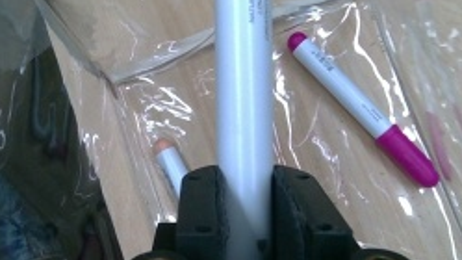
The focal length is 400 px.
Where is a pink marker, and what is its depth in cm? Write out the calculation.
Pixel: (360, 108)
Edge pixels: (290, 36), (435, 184)
Size in the image = √((435 − 290)² + (184 − 36)²) = 207 px
Real size ≈ 13.6 cm
Depth = focal length × real size / size in the image = 400 × 13.6 / 207 = 26.3 cm
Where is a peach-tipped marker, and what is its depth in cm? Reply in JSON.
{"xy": [167, 164], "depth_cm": 27.4}
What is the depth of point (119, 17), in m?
0.30
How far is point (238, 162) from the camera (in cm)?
11.1
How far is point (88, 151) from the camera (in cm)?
28.9
